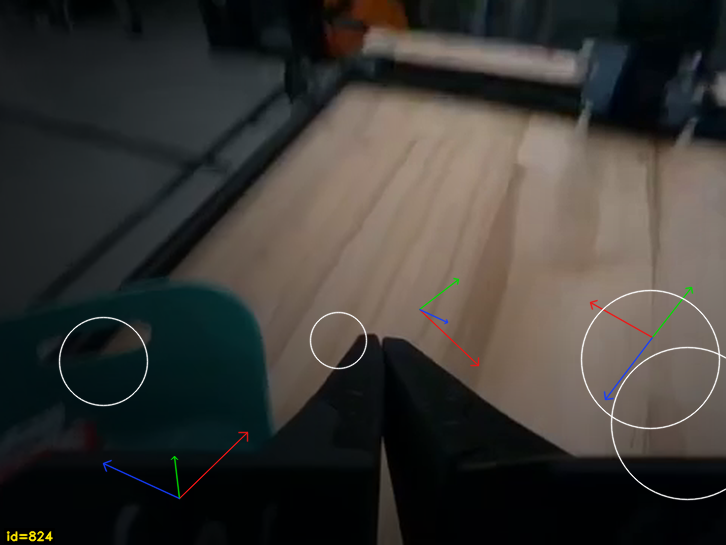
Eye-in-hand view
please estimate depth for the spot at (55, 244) 173 centimetres, roughly.
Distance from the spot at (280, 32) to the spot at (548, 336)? Roughly 296 centimetres in a straight line.
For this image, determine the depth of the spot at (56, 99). About 255 centimetres from the camera.
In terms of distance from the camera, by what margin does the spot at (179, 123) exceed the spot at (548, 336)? Roughly 198 centimetres.
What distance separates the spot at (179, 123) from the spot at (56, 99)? That's roughly 80 centimetres.
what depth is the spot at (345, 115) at 62 centimetres, roughly.
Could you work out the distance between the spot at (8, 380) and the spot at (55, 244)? About 175 centimetres, straight-line.
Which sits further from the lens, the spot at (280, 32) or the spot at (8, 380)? The spot at (280, 32) sits farther back.
